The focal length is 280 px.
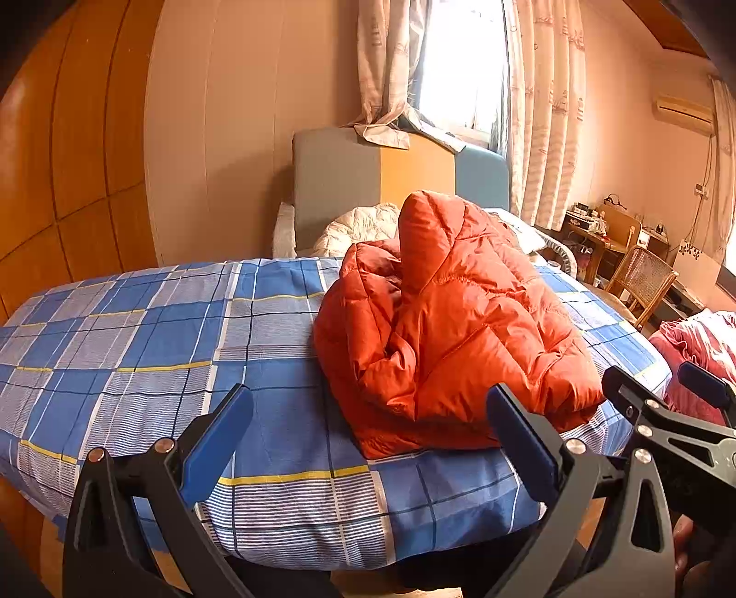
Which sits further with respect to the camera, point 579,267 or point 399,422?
point 579,267

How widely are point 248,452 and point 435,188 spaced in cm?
128.6

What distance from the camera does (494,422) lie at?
98 mm

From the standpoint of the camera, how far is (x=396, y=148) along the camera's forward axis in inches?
44.32

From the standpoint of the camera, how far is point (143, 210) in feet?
3.835

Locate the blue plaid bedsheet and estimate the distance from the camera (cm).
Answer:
(138,350), 31.0 cm

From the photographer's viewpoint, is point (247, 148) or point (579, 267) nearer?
point (247, 148)

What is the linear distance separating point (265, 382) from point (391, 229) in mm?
873

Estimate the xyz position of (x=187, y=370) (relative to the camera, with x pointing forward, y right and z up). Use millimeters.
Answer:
(298, -227, -78)

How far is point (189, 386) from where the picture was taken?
278mm

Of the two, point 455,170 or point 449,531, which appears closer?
point 449,531

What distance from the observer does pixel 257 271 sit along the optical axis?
0.532m

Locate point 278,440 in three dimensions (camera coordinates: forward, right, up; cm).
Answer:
(24.1, -8.5, -12.7)

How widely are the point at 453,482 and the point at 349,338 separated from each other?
0.163m

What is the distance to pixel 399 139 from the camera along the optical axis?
3.692 ft

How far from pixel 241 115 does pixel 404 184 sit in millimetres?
935

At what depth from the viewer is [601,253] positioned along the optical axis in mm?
1362

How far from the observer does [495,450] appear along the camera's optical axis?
24.0 cm
